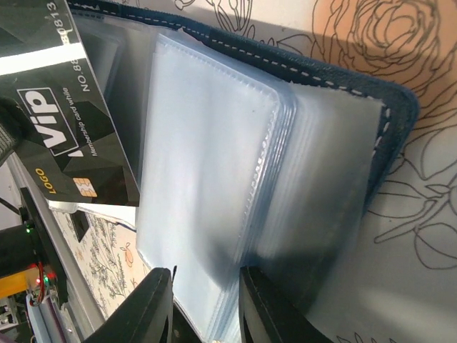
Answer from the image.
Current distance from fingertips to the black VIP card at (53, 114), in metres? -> ~0.083 m
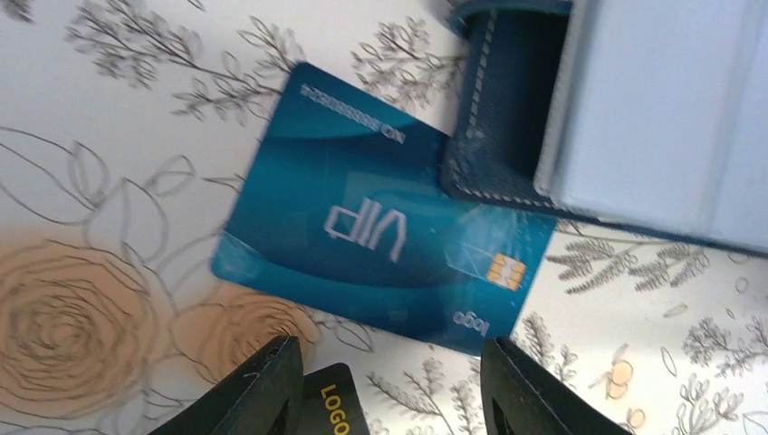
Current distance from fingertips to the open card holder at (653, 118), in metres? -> ~0.087 m
